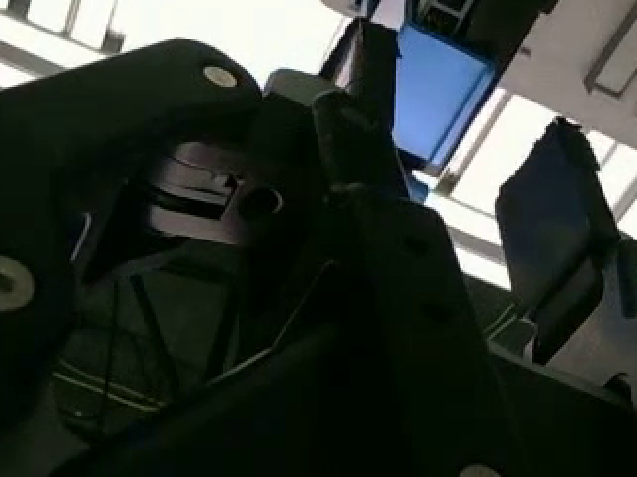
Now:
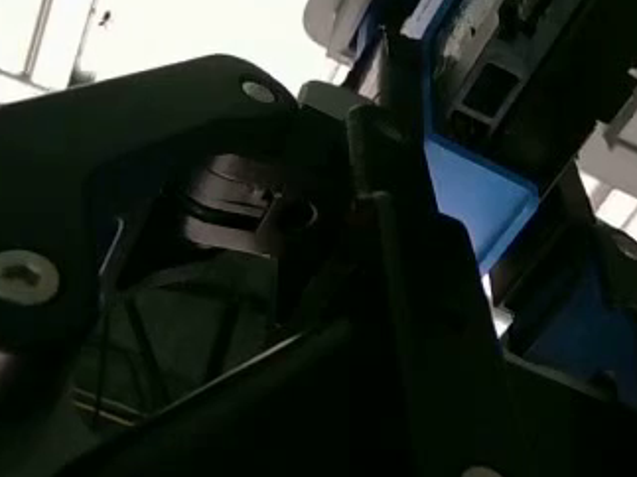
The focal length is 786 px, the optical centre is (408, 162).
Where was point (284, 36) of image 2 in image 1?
[297, 1]
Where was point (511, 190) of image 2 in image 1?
[474, 66]
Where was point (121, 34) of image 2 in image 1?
out of view
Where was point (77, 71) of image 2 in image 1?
[110, 31]
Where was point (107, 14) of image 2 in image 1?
out of view
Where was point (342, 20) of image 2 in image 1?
out of view
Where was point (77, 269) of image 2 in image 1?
on the gripper
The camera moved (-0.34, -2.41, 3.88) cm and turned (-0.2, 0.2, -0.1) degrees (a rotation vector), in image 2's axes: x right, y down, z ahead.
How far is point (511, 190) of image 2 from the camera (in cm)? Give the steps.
Same point in image 1: (474, 66)
Lens distortion: small
With the camera's turn undone = (474, 66) rotated by (0.2, -0.2, 0.1) degrees = (471, 63)
Shift in y = 63 - 190 = -127 px
Pixels from centre = 63 - 162 = -99 px
Depth = (focal length * move down - pixels from centre * move ahead) / shift = (786 * (-2.41) - (-99) * 3.88) / (-127) = (-1894.26 - (-384.12)) / (-127) = -1510.14 / (-127) = 11.9 cm
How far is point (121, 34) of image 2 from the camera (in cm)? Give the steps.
Same point in image 1: out of view, so can't triangulate
Depth: about 28.1 cm
